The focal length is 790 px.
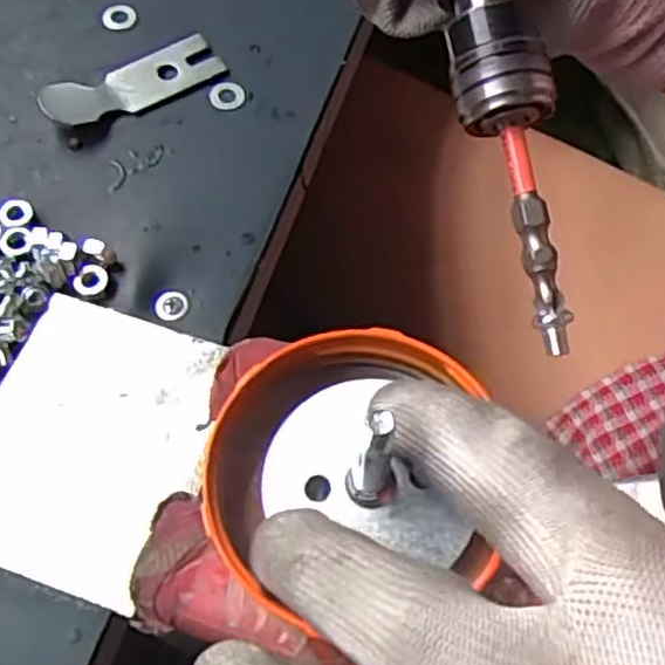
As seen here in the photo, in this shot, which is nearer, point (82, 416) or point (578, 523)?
point (578, 523)

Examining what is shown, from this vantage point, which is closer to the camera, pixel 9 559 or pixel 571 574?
pixel 571 574

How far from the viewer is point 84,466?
0.683 feet

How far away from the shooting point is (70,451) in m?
0.210

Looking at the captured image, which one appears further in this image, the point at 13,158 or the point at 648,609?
the point at 13,158

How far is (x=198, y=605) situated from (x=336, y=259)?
23.0 centimetres

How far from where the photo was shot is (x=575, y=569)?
12.8 centimetres

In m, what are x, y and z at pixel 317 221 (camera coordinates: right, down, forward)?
(-0.007, -0.052, 0.371)

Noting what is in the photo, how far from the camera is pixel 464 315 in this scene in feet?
1.264

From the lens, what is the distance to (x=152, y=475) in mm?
207

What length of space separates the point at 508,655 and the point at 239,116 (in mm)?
201

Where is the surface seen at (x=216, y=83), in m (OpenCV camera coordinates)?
(-0.040, -0.086, 0.271)

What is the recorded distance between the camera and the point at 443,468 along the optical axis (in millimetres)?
148

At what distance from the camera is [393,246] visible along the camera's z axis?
0.377 m

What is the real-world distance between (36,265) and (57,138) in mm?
51

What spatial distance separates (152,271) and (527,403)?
0.704 feet

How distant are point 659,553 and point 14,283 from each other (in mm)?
186

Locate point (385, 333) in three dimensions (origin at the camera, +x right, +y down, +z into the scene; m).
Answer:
(0.012, 0.000, 0.175)

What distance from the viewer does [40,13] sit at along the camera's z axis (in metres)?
0.287

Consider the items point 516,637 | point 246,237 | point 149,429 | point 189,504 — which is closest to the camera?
point 516,637

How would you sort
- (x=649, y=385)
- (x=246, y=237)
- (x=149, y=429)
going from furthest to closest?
1. (x=649, y=385)
2. (x=246, y=237)
3. (x=149, y=429)

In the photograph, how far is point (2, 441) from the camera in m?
0.211
